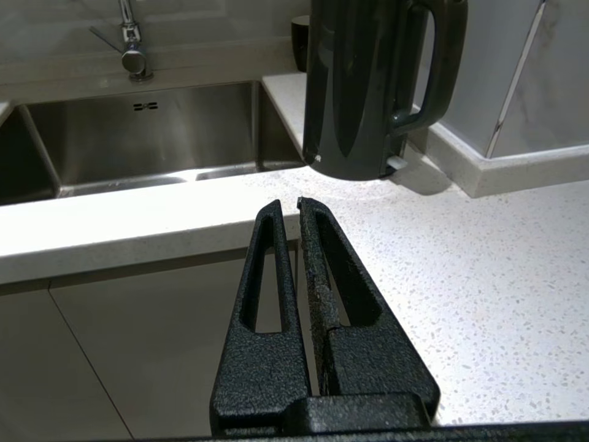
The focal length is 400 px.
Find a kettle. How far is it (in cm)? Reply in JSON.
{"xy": [365, 31], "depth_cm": 40.2}
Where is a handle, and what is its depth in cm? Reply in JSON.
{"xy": [428, 114], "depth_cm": 41.3}
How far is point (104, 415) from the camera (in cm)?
67.1
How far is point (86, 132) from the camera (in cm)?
83.4
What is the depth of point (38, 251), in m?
0.424
